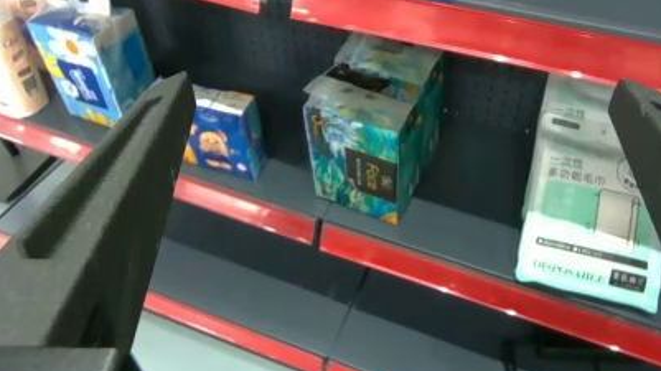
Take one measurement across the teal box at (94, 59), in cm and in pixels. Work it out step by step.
True size ≈ 14.6 cm
Edge pixels: (55, 78), (140, 38)
Size in pixels = √((140 − 55)² + (78 − 38)²) = 94 px
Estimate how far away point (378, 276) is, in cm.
108.0
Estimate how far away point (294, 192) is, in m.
0.799
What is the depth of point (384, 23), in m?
0.495
